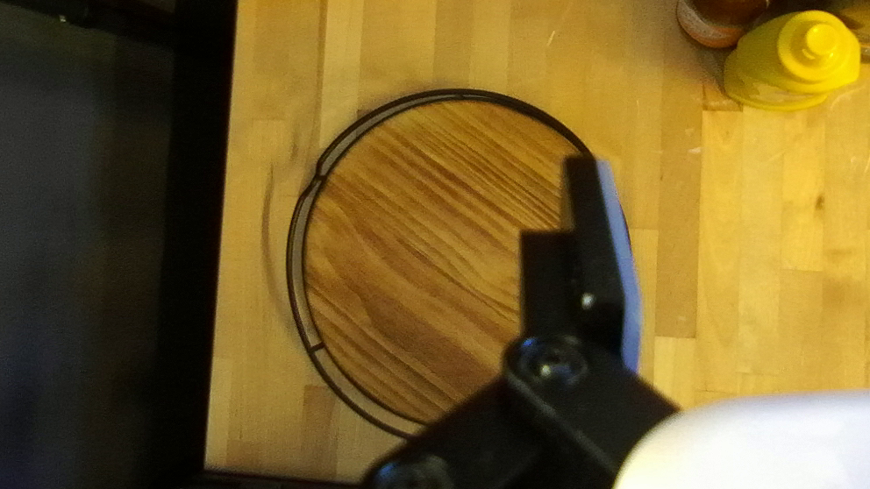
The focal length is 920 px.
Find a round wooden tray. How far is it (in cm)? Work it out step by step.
Pixel: (437, 180)
Edge pixels: (350, 405), (479, 91)
Span in the image = sqrt((479 - 350)^2 + (405 - 91)^2) = 339 px
True span ≈ 24.0 cm
Depth = focal length * true span / span in the image = 920 * 24.0 / 339 = 65.1 cm
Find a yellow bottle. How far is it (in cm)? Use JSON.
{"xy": [794, 59], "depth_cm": 51.7}
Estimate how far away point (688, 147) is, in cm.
65.6
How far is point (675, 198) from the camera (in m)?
0.65
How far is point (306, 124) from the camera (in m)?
0.70
